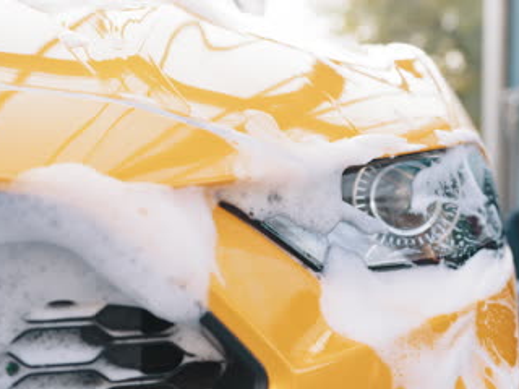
<question>Work out how far the headlight lens is from the camera's viewpoint.</question>
<answer>1.9 meters</answer>
